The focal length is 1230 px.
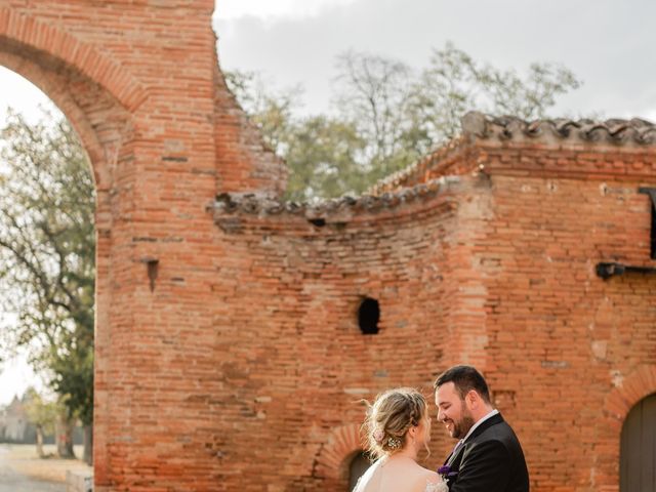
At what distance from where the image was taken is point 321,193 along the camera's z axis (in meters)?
30.0

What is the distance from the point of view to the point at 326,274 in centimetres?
1330

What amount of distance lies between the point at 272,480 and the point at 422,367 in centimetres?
213

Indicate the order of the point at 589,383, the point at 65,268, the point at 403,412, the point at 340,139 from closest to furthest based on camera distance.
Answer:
the point at 403,412, the point at 589,383, the point at 65,268, the point at 340,139

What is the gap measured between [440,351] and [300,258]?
2.13 m

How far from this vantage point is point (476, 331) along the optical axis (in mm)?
11562

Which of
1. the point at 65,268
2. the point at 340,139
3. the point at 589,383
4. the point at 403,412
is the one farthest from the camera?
the point at 340,139

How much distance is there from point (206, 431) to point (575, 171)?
15.4ft

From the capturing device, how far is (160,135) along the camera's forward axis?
13398mm

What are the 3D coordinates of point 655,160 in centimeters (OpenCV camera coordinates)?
(317, -83, 1190)

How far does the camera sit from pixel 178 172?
13.4m

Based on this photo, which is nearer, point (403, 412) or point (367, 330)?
point (403, 412)

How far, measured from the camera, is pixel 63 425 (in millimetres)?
35406

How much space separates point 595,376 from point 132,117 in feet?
18.5

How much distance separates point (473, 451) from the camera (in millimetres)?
5242

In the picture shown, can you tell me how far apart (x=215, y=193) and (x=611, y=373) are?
15.3ft

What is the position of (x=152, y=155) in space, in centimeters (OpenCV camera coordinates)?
(-191, -99, 1338)

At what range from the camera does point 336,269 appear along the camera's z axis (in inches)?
522

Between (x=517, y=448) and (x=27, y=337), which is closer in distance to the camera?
(x=517, y=448)

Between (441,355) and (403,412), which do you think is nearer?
(403,412)

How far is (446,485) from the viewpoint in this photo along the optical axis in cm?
530

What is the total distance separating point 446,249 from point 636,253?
1825 millimetres

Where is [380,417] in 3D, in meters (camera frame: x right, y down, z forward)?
(0.22, 0.73, 5.20)
